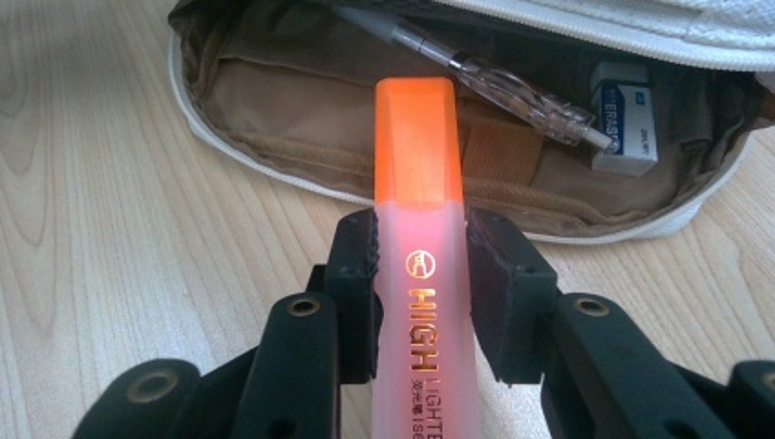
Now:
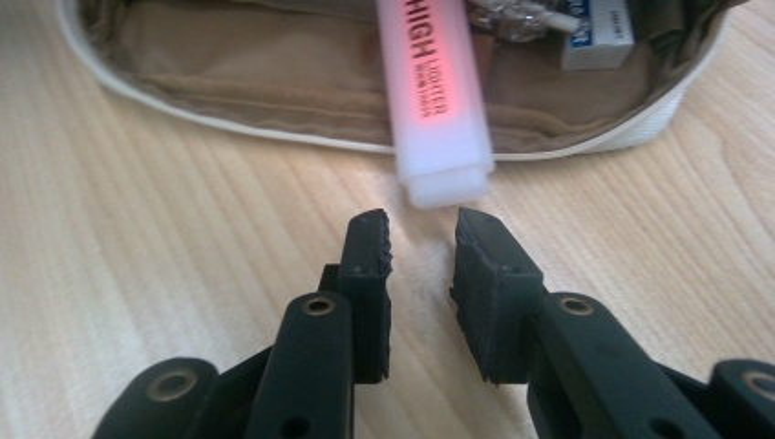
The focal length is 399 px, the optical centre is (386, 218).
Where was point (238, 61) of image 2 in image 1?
[316, 127]
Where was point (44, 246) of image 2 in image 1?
[137, 271]
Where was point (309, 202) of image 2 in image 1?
hidden
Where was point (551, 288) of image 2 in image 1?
hidden
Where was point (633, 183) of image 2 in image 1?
[654, 279]
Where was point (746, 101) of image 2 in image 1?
[765, 215]
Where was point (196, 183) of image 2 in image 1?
[269, 231]
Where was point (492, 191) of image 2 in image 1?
hidden
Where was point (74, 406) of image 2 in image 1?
hidden
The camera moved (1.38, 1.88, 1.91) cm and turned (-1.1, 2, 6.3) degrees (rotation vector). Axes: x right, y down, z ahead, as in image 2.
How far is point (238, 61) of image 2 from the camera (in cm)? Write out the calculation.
Match in image 1: (316, 127)
Lens distortion: small
With the camera's turn undone = (316, 127) rotated by (1.1, -2, -6.3) degrees = (291, 127)
Disparity in y = 127 - 61 = 66 px
Pixels from centre = 127 - 218 = -91 px
Depth = (focal length × move down - pixels from centre × move ahead) / disparity = (399 × 1.88 - (-91) × 1.91) / 66 = (750.12 - (-173.81)) / 66 = 923.93 / 66 = 14.0 cm
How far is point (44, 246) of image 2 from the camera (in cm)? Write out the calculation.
Match in image 1: (137, 271)
Lens distortion: small
With the camera's turn undone = (137, 271) rotated by (1.1, -2, -6.3) degrees = (125, 293)
Disparity in x = 125 - 44 = 81 px
Pixels from centre = 125 - 386 = -261 px
Depth = (focal length × move right - pixels from centre × move ahead) / disparity = (399 × 1.38 - (-261) × 1.91) / 81 = (550.62 - (-498.51)) / 81 = 1049.13 / 81 = 13.0 cm
